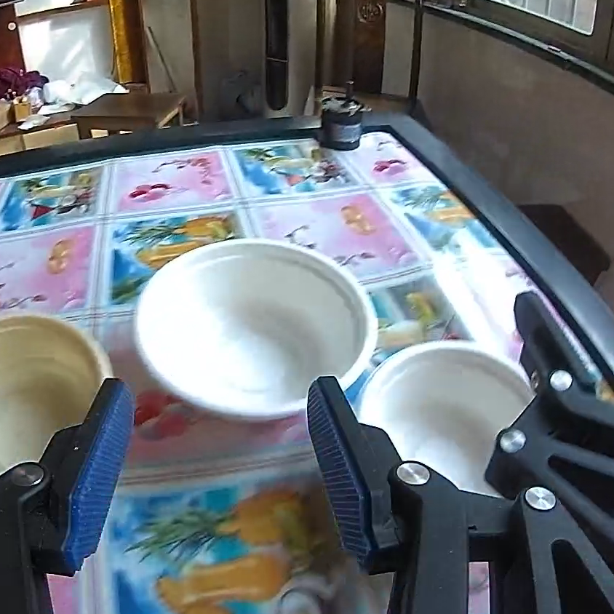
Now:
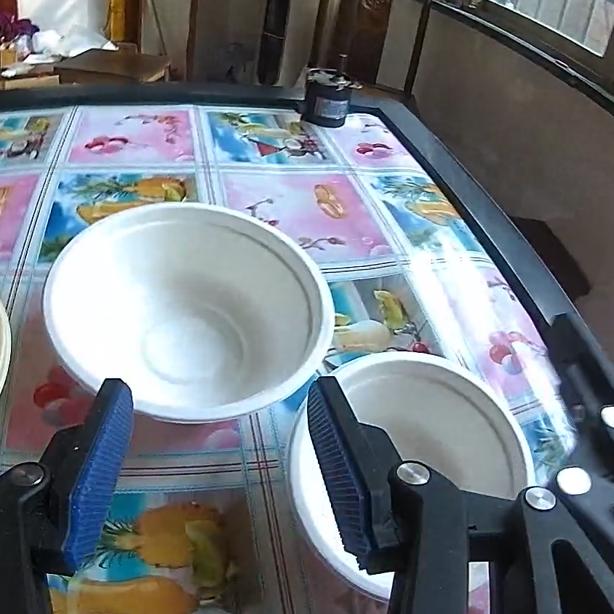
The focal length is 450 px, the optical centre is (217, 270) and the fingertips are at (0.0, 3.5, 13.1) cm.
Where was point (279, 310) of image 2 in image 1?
[328, 320]
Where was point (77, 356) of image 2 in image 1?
[171, 380]
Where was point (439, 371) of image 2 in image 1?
[468, 354]
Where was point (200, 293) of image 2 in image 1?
[262, 314]
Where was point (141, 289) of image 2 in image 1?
[215, 317]
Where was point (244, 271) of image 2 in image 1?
[295, 292]
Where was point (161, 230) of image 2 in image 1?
[222, 266]
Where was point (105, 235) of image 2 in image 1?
[175, 275]
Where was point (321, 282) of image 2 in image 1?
[361, 293]
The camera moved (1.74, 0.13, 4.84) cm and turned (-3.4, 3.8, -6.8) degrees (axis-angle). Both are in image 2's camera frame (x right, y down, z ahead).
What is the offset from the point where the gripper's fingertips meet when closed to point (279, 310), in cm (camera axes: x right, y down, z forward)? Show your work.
Match in image 1: (328, 320)
Lens distortion: too large to triangulate
Estimated depth ≈ 26.4 cm
Right of the camera = (x - centre x) · depth / focal length = (279 - 217) · 26.4 / 450 = 3.6 cm
Down from the camera = (y - centre y) · depth / focal length = (310 - 270) · 26.4 / 450 = 2.3 cm
From the fingertips = (right, down, depth) - fingertips = (3.6, 2.3, 26.4) - (0.0, 3.5, 13.1) = (3.6, -1.2, 13.3) cm
Between the fingers? no
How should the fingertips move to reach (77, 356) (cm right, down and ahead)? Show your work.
Match in image 1: (171, 380)
Lens distortion: too large to triangulate
Estimated depth ≈ 19.4 cm
Right of the camera ≈ -6.3 cm
Down from the camera ≈ 3.9 cm
From the fingertips = (right, down, depth) - fingertips = (-6.3, 3.9, 19.4) - (0.0, 3.5, 13.1) = (-6.3, 0.4, 6.3) cm
Between the fingers? no
